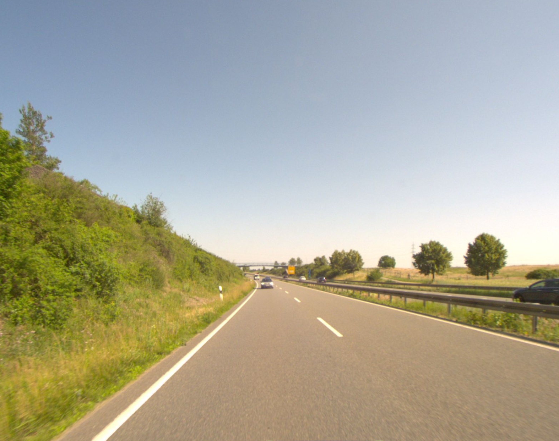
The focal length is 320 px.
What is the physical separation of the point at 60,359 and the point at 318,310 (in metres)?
11.4

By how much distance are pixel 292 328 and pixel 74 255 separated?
7450mm

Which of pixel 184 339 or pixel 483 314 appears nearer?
pixel 184 339

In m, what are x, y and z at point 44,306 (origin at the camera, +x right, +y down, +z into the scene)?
(-6.58, 2.40, 8.57)

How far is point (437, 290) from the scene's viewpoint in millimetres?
33823

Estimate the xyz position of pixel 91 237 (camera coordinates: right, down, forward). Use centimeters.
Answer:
(-659, 64, 1119)

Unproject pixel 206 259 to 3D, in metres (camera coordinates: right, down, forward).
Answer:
(-8.24, 4.52, 35.97)

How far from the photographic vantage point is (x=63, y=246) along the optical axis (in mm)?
9466

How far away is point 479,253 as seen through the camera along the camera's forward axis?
59370 mm

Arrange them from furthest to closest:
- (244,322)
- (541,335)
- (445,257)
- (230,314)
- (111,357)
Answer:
1. (445,257)
2. (230,314)
3. (244,322)
4. (541,335)
5. (111,357)

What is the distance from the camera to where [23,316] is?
7.00 m

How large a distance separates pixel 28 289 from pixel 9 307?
117 centimetres

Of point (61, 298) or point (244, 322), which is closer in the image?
point (61, 298)

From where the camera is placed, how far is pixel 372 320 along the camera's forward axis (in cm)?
1164

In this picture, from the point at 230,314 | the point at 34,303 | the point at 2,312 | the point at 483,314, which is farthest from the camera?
the point at 230,314

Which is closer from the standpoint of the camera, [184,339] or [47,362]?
[47,362]

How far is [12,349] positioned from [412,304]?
603 inches

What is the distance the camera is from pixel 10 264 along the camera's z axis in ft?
23.8

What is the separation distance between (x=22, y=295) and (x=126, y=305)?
5112mm

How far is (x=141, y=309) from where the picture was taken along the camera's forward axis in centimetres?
1312

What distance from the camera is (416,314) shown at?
13426mm

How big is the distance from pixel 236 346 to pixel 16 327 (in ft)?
16.0

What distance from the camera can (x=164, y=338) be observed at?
286 inches
